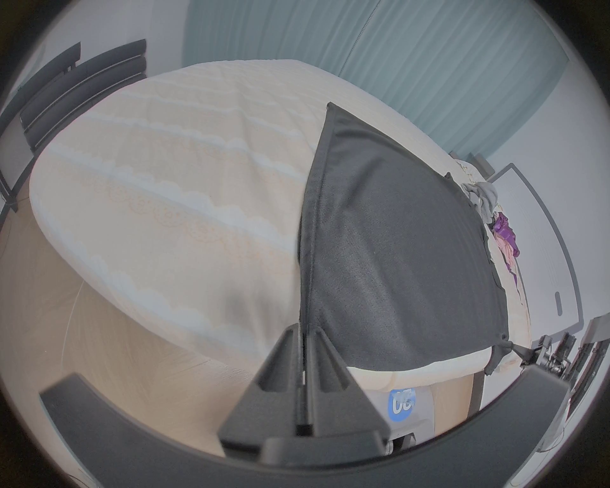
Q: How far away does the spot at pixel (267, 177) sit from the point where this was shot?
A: 14.2 centimetres.
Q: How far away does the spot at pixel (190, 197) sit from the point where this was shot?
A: 10.7 centimetres.
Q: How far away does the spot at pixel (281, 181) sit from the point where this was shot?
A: 14.6 centimetres.
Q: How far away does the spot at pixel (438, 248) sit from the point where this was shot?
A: 18.5 centimetres.
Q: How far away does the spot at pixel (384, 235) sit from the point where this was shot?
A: 15.8 centimetres.
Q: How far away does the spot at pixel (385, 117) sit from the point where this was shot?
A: 50.5 centimetres.
